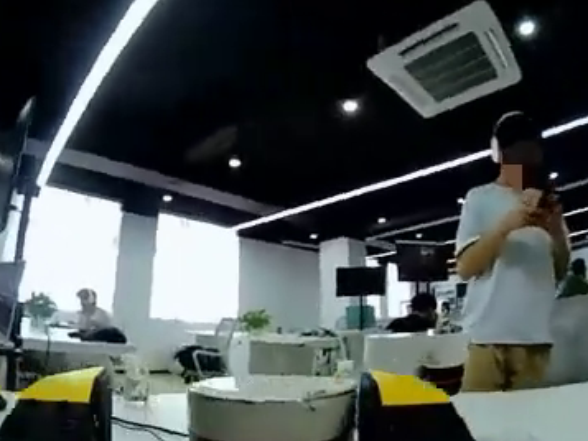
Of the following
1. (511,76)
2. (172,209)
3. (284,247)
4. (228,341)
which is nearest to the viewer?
(511,76)

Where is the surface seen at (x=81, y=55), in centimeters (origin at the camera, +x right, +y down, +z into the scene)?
(-167.9, -138.4, 221.1)

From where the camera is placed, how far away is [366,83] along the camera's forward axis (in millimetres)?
2908

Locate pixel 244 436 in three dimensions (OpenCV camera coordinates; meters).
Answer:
(-0.012, 0.063, 0.086)

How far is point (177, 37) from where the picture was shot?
7.474ft

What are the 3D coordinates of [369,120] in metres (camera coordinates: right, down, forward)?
(0.812, -1.021, 3.460)

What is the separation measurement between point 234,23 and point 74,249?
3.48 m

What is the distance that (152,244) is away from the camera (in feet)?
15.76

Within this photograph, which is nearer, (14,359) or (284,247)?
(14,359)

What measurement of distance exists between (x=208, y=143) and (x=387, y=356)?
3.60 meters

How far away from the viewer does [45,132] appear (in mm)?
3051

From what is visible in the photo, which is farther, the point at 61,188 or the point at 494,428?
the point at 61,188

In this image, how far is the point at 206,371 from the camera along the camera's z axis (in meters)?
2.78

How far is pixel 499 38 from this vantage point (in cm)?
179.6

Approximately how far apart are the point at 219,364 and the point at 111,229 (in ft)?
8.82

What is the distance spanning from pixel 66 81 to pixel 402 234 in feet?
18.46

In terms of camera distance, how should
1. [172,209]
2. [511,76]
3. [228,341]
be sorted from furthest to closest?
[172,209] > [228,341] > [511,76]

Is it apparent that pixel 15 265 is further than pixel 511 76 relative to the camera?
No

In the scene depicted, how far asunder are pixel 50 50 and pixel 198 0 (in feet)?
4.39

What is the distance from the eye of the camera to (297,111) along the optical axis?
330.9 cm

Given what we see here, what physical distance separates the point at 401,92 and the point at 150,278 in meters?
4.01

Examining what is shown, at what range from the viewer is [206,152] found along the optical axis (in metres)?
3.98

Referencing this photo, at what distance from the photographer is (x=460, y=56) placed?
6.683 feet
